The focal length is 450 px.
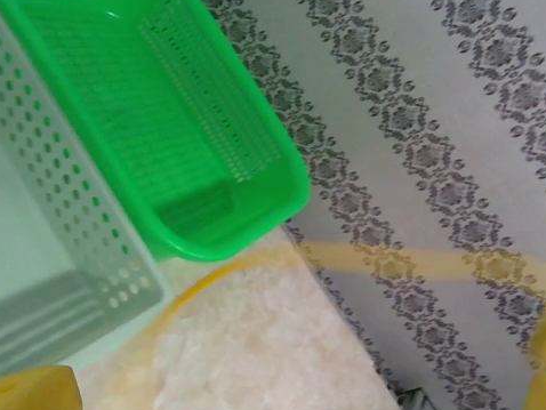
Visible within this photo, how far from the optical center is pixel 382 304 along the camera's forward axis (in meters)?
0.68

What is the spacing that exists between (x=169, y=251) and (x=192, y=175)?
203mm

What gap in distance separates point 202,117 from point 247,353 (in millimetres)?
299

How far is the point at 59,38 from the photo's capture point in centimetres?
50.4

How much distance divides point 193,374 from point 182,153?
0.26 m

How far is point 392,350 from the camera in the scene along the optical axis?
0.69 m

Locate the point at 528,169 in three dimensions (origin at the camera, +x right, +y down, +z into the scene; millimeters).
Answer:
(310, -43, 528)

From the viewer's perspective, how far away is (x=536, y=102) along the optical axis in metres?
0.51

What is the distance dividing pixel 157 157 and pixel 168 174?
23 millimetres

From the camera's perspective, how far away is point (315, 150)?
2.167 ft

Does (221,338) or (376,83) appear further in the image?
(376,83)

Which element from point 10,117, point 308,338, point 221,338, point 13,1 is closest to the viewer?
point 13,1

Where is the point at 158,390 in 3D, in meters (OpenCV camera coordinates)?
(-0.100, 0.162, 0.389)

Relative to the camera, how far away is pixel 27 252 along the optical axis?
0.37m

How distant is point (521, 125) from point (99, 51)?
1.645ft

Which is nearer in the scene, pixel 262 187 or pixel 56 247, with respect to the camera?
pixel 56 247

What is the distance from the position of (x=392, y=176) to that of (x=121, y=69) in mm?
370

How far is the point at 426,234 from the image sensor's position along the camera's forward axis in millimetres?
613

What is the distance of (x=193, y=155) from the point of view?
56.6cm

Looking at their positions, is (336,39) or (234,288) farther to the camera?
(336,39)

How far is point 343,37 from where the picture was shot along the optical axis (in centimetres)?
59.5

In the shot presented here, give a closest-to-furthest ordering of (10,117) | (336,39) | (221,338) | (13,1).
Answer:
1. (13,1)
2. (10,117)
3. (221,338)
4. (336,39)

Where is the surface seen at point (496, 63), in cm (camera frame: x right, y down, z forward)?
(26.0, -16.5, 51.5)
